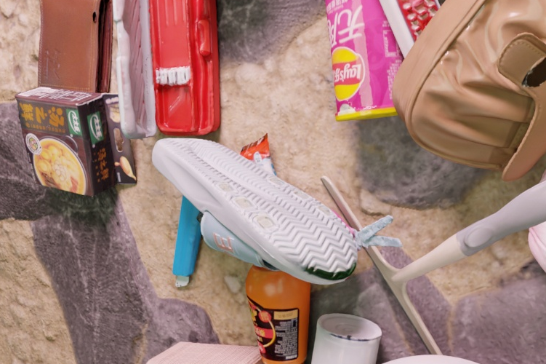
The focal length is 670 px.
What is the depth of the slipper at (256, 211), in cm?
64.2
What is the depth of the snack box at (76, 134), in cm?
77.7
